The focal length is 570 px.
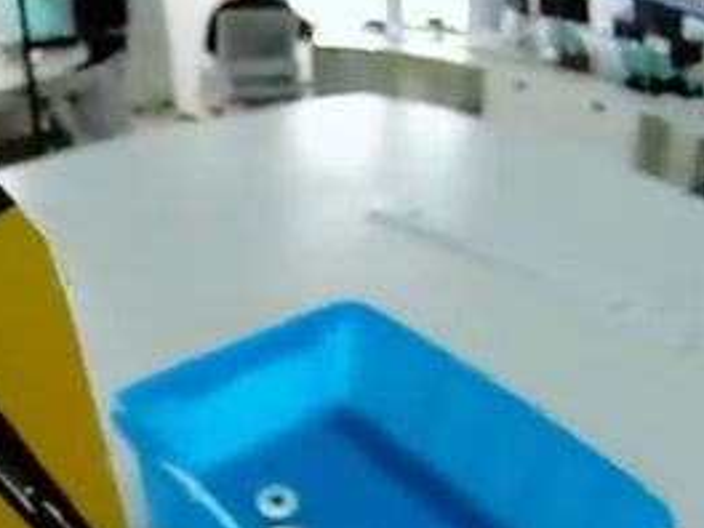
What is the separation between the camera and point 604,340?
373mm

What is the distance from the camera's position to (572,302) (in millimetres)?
415

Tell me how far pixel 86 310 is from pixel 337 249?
0.657 ft

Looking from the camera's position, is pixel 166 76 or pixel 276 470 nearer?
pixel 276 470

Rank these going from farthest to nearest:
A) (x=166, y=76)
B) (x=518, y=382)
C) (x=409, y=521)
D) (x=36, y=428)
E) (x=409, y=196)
(x=166, y=76), (x=409, y=196), (x=518, y=382), (x=409, y=521), (x=36, y=428)

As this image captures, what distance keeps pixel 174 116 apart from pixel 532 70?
7.921 ft

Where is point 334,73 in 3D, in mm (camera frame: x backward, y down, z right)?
(-2989, -1040, -38)

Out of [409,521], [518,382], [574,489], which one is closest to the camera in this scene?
[574,489]

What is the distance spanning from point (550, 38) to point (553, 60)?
0.560 feet

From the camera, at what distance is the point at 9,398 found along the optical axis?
2.40 inches

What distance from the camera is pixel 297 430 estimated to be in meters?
0.255

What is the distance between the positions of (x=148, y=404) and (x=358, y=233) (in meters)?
0.315

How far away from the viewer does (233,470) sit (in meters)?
0.229

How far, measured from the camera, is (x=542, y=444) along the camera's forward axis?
0.658 feet

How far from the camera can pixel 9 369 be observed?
62 millimetres

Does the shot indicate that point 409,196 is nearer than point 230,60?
Yes

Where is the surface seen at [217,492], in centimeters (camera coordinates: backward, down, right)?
(-21.6, 9.5, -5.3)

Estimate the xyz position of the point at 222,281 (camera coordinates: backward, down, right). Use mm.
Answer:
(-387, 12, -90)

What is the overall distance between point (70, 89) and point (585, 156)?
180.1 cm

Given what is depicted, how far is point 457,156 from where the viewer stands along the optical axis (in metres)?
0.767

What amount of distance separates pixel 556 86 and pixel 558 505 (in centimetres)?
246.4

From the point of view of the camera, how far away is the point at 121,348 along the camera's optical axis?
0.304m

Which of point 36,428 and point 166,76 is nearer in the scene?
point 36,428
